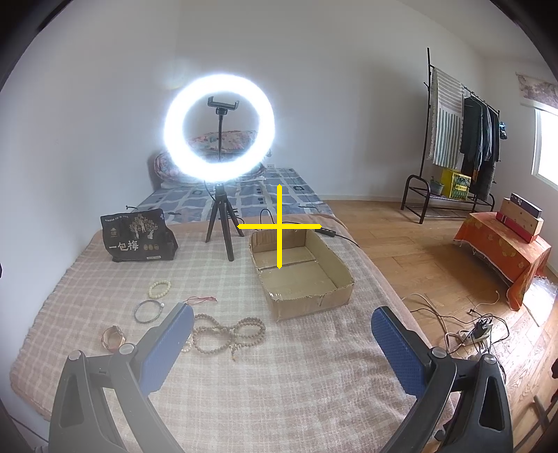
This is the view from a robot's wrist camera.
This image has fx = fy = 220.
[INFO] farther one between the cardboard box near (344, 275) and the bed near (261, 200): the bed
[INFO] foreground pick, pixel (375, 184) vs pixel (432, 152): pixel (432, 152)
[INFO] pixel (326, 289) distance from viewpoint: 0.46 m
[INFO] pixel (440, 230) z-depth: 1.51 m
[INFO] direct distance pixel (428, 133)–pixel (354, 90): 0.77 m
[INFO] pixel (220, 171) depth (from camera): 0.50 m
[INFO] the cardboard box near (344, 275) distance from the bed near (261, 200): 0.68 m
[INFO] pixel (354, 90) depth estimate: 1.48 m
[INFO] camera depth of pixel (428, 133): 1.40 m
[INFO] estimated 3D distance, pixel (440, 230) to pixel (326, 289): 1.70 m
